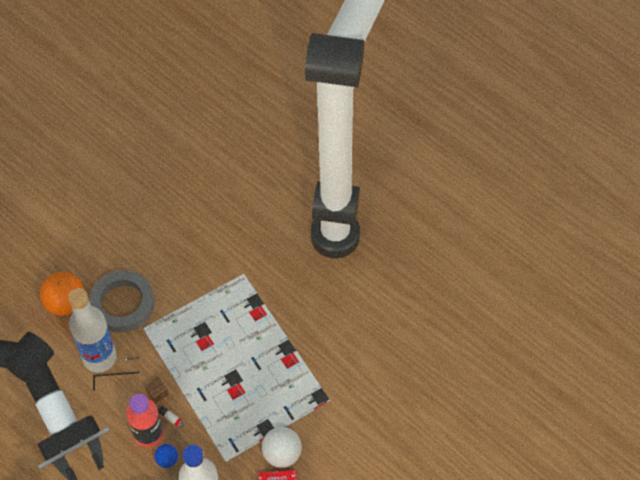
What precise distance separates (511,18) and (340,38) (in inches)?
36.29

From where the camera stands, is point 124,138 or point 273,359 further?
point 124,138

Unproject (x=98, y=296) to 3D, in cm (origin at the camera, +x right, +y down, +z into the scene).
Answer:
(-39.9, 10.2, 220.8)

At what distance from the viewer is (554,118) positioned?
2.44 m

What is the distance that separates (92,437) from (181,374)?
295mm

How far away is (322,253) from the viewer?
2269 millimetres

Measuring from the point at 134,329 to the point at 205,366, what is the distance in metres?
0.15

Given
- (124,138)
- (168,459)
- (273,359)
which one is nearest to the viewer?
(168,459)

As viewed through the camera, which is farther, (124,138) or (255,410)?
(124,138)

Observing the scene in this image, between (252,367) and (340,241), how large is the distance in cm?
28.7

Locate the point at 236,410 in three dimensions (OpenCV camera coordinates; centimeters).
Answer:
(-14.5, 29.6, 212.3)

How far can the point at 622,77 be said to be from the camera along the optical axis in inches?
98.10

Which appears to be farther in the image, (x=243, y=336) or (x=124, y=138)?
(x=124, y=138)

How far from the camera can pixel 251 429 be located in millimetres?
2105

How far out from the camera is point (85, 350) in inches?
82.00

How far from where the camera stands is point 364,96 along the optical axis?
246.6 cm

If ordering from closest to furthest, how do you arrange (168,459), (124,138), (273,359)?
(168,459), (273,359), (124,138)

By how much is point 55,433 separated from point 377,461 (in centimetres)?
54.7

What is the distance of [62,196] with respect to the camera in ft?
7.69

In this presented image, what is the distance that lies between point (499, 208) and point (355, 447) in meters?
0.56

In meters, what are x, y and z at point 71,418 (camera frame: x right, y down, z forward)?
(-0.383, 0.275, 1.888)

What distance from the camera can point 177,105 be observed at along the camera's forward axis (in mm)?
2454

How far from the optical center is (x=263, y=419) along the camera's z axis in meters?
2.11
